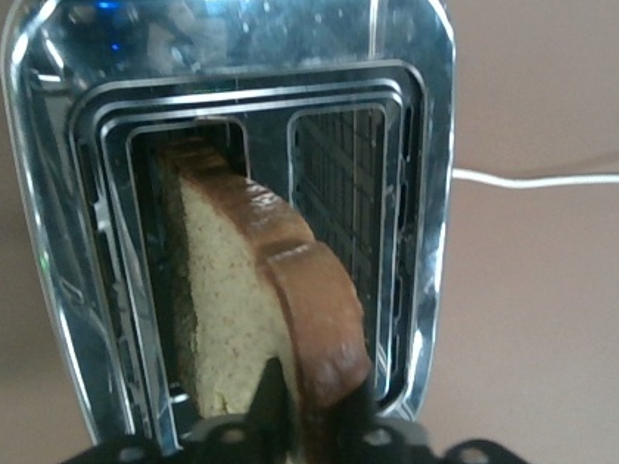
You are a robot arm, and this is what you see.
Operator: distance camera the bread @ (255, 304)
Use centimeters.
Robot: roughly 15.9 cm
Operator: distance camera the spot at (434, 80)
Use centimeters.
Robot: roughly 20.4 cm
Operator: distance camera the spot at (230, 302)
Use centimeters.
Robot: roughly 17.6 cm
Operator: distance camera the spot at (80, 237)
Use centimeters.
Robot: roughly 19.3 cm
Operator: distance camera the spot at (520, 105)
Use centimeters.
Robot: roughly 44.7 cm
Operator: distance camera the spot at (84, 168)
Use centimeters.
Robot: roughly 18.3 cm
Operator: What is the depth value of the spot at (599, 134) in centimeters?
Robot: roughly 48.9 cm
